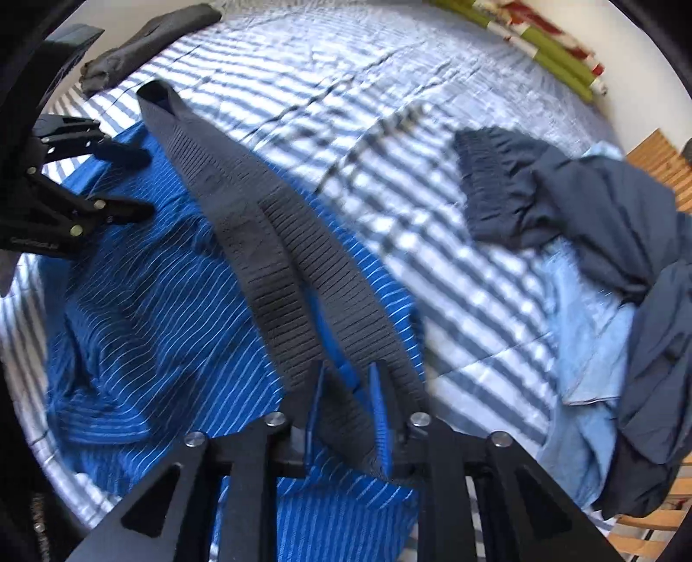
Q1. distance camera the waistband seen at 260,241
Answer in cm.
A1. 13.4 cm

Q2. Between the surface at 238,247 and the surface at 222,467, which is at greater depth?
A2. The surface at 238,247

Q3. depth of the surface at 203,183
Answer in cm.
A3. 14.1 cm

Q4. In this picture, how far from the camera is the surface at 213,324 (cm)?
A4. 12.6 cm

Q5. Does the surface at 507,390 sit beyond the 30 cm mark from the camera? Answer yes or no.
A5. No

